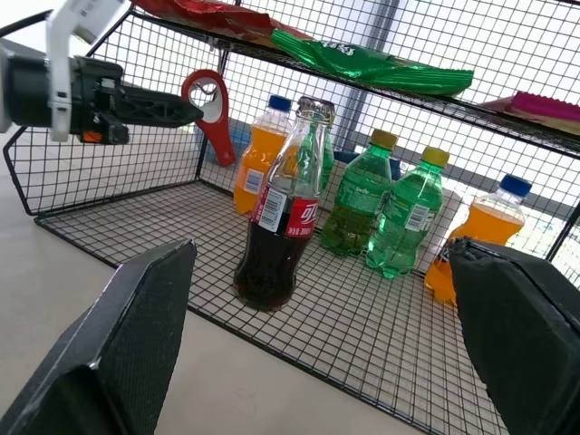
Prompt: Work out whether the point at [189, 181] or the point at [246, 30] is the more distant one.
Response: point at [189, 181]

Prompt: depth from camera for the red bottle opener at [210, 105]
Give it in centimetres. Leave out the unit.
Response: 32.2

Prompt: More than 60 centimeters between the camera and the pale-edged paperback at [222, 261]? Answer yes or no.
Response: No pale-edged paperback in this image

